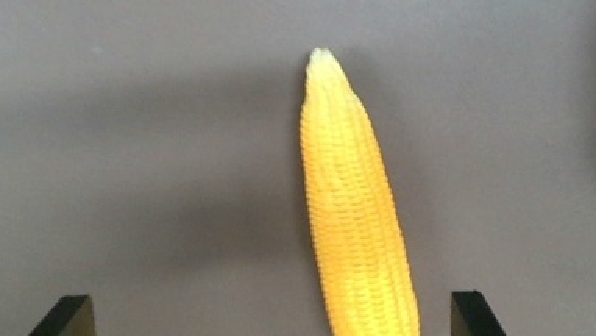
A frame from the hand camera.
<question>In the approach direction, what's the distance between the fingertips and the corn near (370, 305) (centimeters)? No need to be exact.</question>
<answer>14 centimeters</answer>
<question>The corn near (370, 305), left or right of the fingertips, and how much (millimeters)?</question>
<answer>41 millimeters right</answer>
